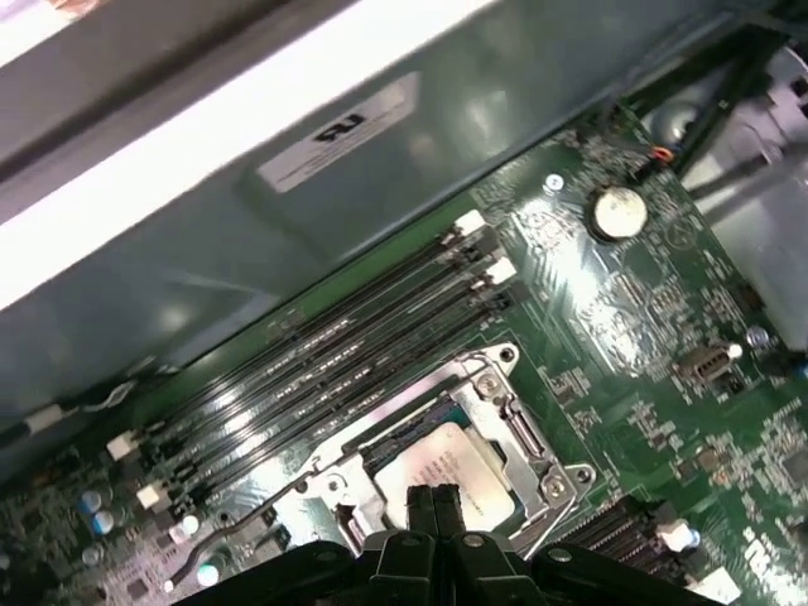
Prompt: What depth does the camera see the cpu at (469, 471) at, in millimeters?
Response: 187mm from the camera.

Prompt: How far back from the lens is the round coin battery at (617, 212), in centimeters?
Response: Estimated at 19.3cm.

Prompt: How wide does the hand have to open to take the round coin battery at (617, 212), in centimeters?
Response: It's about 2.3cm across.

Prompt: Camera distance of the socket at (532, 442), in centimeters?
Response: I'd say 19.0cm.

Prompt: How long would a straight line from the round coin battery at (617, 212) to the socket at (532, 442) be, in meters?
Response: 0.094m or so.

